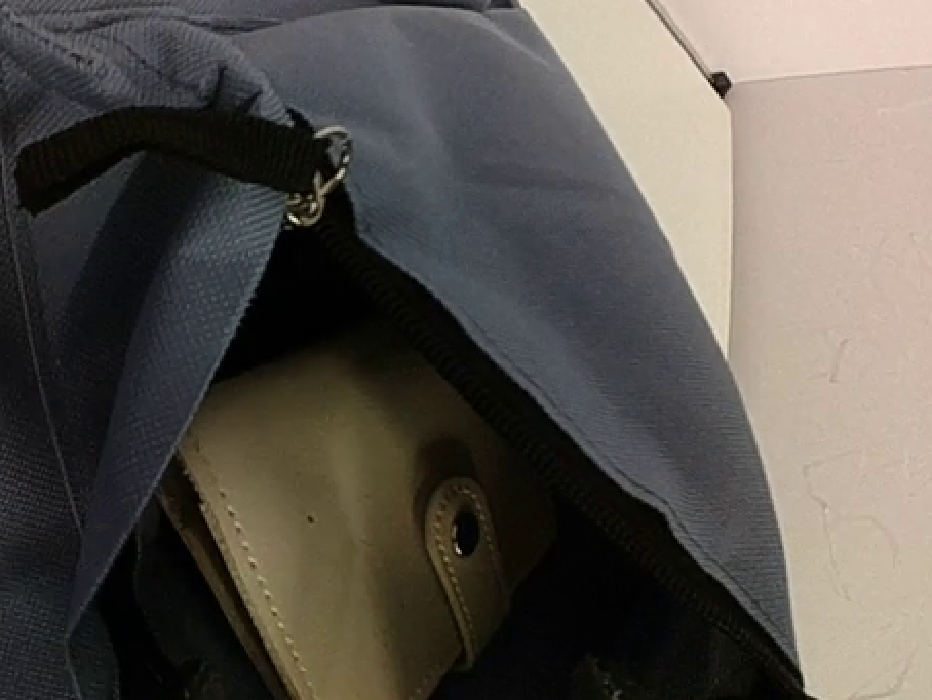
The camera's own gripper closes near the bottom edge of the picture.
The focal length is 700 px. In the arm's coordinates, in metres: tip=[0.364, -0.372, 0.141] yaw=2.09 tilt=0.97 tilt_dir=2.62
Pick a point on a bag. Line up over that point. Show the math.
Bag: pixel (134, 126)
Going straight down, the gripper lands at: (303, 644)
Error right in the picture ≈ -0.028 m
Error up in the picture ≈ 0.080 m
Picture right, in the arm's axes = (cos(yaw), sin(yaw)) = (cos(2.09), sin(2.09)) = (-0.496, 0.868)
Picture up, in the arm's axes = (-sin(yaw), cos(yaw)) = (-0.868, -0.496)
Move = error right × picture right + error up × picture up = -0.028 × (-0.496, 0.868) + 0.080 × (-0.868, -0.496) = (-0.056, -0.064) m
Target = tip + move = (0.364, -0.372) + (-0.056, -0.064) = (0.308, -0.436) m
Length of the move = √((-0.056)² + (-0.064)²) = 0.085 m
Lined up already (within 0.02 m)? 0.085 ≥ 0.02, so no
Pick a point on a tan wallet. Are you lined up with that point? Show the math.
Tan wallet: pixel (364, 526)
Going straight down, the gripper lands at: (303, 644)
Error right in the picture ≈ 0.017 m
Error up in the picture ≈ 0.018 m
Picture right, in the arm's axes = (cos(yaw), sin(yaw)) = (cos(2.09), sin(2.09)) = (-0.496, 0.868)
Picture up, in the arm's axes = (-sin(yaw), cos(yaw)) = (-0.868, -0.496)
Move = error right × picture right + error up × picture up = 0.017 × (-0.496, 0.868) + 0.018 × (-0.868, -0.496) = (-0.024, 0.006) m
Target = tip + move = (0.364, -0.372) + (-0.024, 0.006) = (0.340, -0.366) m
Length of the move = √((-0.024)² + 0.006²) = 0.025 m
Lined up (within 0.02 m)? 0.025 ≥ 0.02, so no
